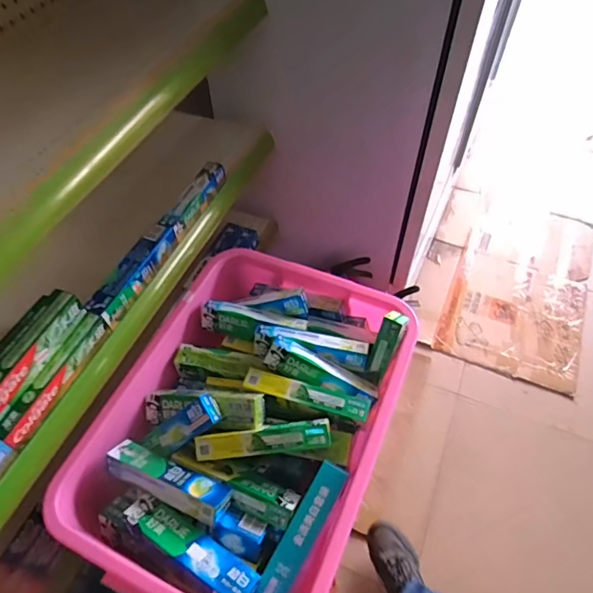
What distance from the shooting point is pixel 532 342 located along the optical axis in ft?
5.383

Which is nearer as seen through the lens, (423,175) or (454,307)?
(423,175)

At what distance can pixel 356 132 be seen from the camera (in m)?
1.289

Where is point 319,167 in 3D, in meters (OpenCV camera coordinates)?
(0.069, -0.384, 1.406)

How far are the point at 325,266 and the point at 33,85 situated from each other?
0.921 metres

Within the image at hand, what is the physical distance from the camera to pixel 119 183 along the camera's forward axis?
3.714ft

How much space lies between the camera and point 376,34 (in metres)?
1.120

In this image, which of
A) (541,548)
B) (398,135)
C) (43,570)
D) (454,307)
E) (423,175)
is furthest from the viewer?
(454,307)

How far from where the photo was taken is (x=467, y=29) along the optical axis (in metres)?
0.802

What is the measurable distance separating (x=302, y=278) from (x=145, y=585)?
520 millimetres

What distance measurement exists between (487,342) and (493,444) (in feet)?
1.171

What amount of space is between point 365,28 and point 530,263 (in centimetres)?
118.0

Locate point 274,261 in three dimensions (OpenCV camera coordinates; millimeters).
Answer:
(-41, -66, 886)

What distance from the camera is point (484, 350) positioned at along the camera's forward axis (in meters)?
1.633

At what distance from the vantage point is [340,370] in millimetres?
759

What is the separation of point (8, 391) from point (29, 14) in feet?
2.117

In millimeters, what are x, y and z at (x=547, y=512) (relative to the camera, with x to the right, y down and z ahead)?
(737, 636, 1389)

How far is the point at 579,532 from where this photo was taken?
1.353 m

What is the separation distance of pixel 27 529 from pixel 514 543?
1253 millimetres

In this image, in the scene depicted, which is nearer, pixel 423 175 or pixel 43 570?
pixel 43 570

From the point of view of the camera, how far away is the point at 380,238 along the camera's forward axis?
136.8 cm

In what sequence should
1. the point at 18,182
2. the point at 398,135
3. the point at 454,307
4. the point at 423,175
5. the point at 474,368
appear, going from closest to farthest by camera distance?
the point at 18,182 → the point at 423,175 → the point at 398,135 → the point at 474,368 → the point at 454,307

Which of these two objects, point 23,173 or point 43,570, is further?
point 23,173
